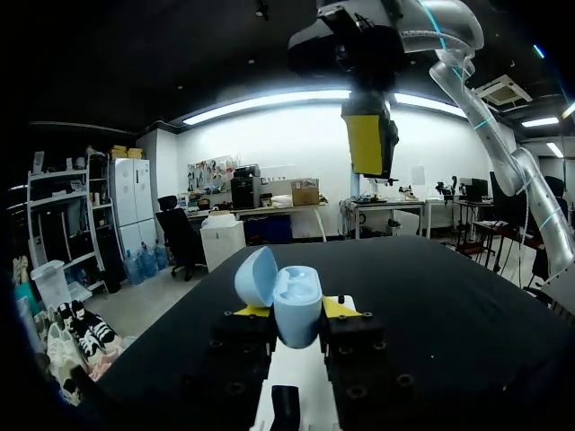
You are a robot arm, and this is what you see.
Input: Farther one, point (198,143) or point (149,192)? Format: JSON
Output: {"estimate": "point (198,143)"}
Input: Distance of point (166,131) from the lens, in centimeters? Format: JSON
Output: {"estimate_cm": 271}
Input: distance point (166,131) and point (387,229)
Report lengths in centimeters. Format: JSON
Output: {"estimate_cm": 451}
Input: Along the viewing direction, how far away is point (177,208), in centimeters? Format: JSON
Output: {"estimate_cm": 178}
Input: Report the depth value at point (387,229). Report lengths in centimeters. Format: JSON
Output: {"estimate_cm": 286}
